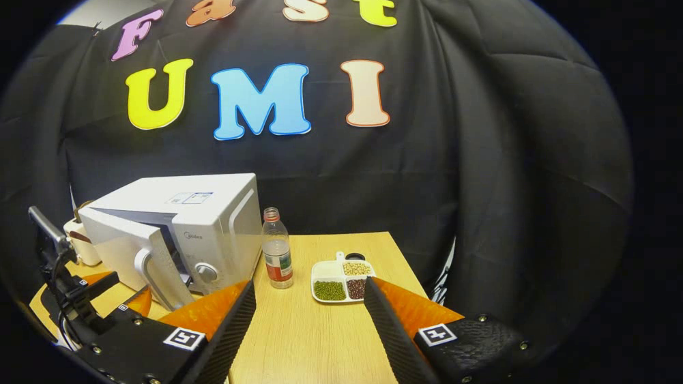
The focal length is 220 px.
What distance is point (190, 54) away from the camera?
50.6 cm

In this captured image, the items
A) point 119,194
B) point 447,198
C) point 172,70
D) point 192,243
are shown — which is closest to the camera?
point 192,243

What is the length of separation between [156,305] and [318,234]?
62.6 cm

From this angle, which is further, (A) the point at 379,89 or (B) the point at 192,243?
(A) the point at 379,89

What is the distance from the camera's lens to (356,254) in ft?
1.928

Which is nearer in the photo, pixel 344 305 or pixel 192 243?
pixel 192 243

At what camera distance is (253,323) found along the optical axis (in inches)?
12.91

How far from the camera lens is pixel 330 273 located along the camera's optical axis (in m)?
0.495

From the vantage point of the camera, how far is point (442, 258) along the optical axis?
0.949 meters

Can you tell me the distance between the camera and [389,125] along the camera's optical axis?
746 mm

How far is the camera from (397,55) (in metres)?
0.673

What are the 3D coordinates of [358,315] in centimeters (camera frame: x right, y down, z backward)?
(4.5, 27.9, -37.5)

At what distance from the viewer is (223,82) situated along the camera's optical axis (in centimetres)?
59.0

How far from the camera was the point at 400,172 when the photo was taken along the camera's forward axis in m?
0.792

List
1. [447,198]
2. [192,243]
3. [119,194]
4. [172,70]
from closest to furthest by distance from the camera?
1. [192,243]
2. [119,194]
3. [172,70]
4. [447,198]

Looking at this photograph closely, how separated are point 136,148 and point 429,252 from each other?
4.442 ft

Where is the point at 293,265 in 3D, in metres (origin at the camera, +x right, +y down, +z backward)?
(-0.123, 0.222, -0.537)

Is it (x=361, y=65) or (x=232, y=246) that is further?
(x=361, y=65)

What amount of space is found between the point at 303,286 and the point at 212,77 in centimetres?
80.5

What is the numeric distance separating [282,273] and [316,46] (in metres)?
0.819

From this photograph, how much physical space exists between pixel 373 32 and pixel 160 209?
3.114ft

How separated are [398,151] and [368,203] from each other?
24.3cm

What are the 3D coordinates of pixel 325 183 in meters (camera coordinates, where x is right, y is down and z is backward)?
(-0.057, -0.035, -0.767)
